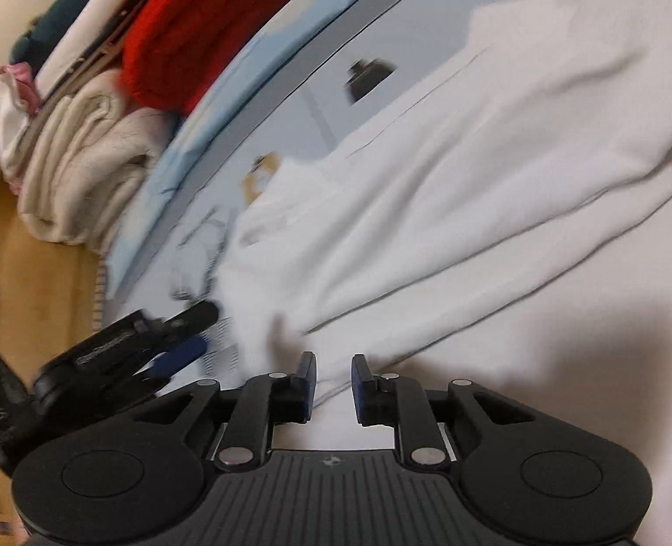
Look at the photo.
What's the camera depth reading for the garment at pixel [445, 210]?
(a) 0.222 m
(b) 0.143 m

a

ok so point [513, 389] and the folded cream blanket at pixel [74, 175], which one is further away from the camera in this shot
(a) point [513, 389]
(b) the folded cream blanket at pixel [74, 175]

b

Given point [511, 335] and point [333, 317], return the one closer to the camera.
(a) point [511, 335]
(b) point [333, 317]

a

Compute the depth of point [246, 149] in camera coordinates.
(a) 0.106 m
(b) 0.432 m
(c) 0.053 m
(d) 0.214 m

b

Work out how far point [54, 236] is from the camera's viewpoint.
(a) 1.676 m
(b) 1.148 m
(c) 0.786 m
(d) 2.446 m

c

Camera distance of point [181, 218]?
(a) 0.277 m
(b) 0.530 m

b

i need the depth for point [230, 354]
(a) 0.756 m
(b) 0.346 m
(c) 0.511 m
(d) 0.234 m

b

